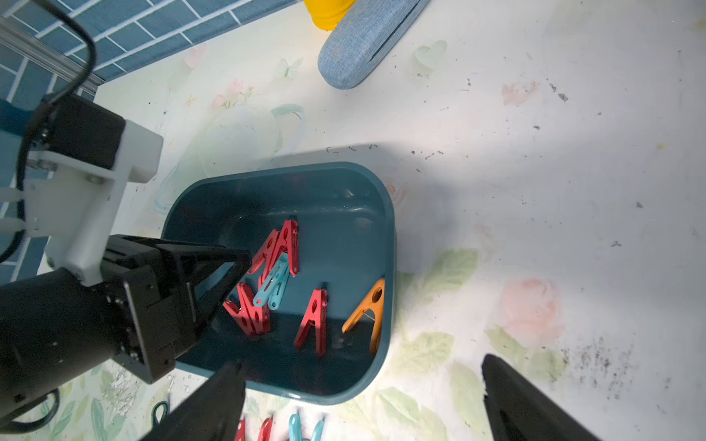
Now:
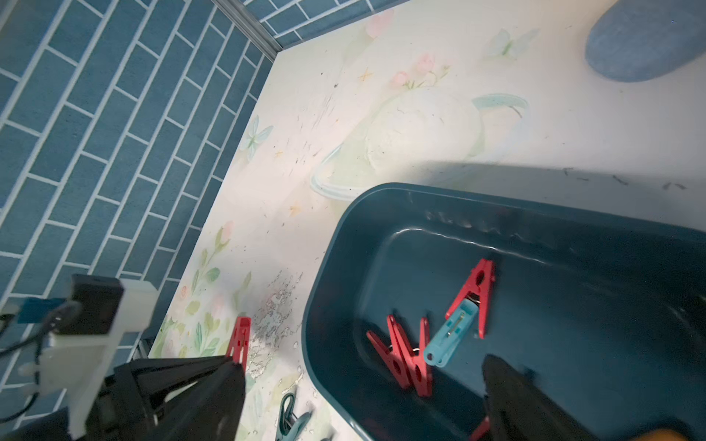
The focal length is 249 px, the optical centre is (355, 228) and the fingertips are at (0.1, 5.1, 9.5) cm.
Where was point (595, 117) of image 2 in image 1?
[336, 112]
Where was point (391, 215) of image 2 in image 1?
[218, 208]
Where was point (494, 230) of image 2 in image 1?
[290, 196]
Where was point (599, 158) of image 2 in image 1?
[341, 138]
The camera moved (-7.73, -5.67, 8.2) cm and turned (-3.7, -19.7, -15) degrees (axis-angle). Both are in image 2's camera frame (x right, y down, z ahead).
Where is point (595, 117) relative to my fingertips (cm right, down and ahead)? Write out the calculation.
Same point in image 1: (336, 112)
Lens distortion: small
Corrected for the turn = (336, 112) rotated by (3.7, 19.7, 15) degrees = (460, 95)
Disparity in x = 460 - 595 = -135 px
Pixels from centre = 460 - 355 = 105 px
Depth = (focal length * move right - pixels from centre * move ahead) / disparity = (249 * (-7.73) - 105 * 8.2) / (-135) = (-1924.77 - 861) / (-135) = -2785.77 / (-135) = 20.6 cm
Right of the camera ≈ 19.9 cm
Down from the camera ≈ -8.7 cm
Offset = (right, down, depth) - fingertips = (19.9, -8.7, 20.6) - (0.1, 5.1, 9.5) = (19.8, -13.8, 11.1) cm
Would the fingertips close on that exact spot? no
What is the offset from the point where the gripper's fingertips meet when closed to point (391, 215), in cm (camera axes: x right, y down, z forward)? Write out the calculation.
Same point in image 1: (218, 208)
Lens distortion: small
Corrected for the turn = (218, 208) rotated by (3.7, 19.7, 15) degrees = (324, 174)
Disparity in x = 324 - 391 = -67 px
Pixels from centre = 324 - 355 = -31 px
Depth = (focal length * move right - pixels from centre * move ahead) / disparity = (249 * (-7.73) - (-31) * 8.2) / (-67) = (-1924.77 - (-254.2)) / (-67) = -1670.57 / (-67) = 24.9 cm
Right of the camera = (x - centre x) * depth / focal length = (391 - 355) * 24.9 / 249 = 3.6 cm
Down from the camera = (y - centre y) * depth / focal length = (215 - 228) * 24.9 / 249 = -1.3 cm
Offset = (right, down, depth) - fingertips = (3.6, -1.3, 24.9) - (0.1, 5.1, 9.5) = (3.5, -6.4, 15.4) cm
Would the fingertips close on that exact spot? no
